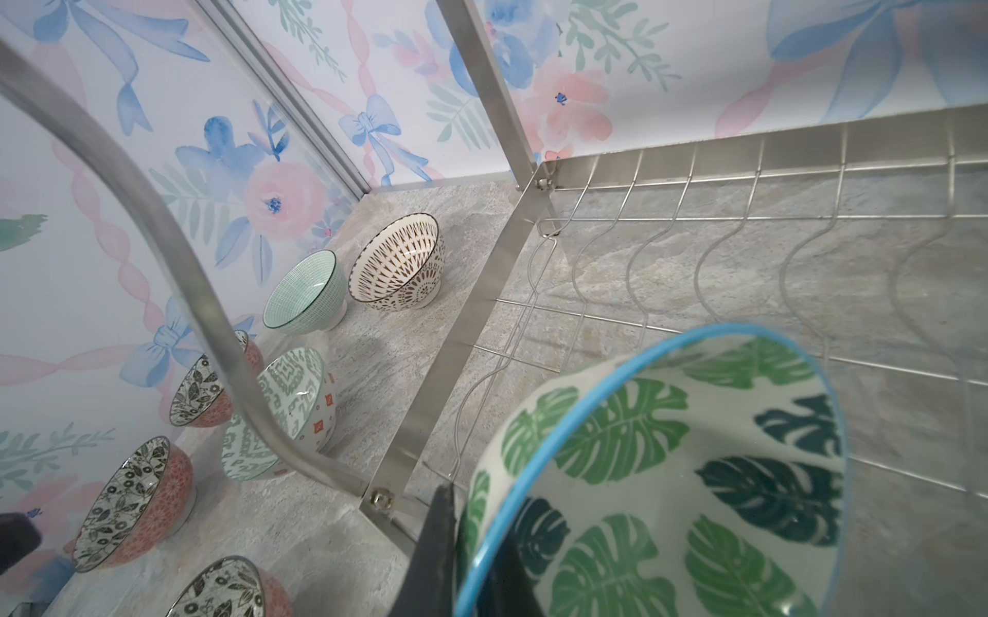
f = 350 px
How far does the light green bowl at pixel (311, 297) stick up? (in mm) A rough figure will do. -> 59
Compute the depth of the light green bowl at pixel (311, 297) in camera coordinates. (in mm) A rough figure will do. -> 475
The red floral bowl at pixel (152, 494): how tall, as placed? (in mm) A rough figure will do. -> 57
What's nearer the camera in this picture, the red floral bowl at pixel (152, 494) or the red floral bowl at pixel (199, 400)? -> red floral bowl at pixel (152, 494)
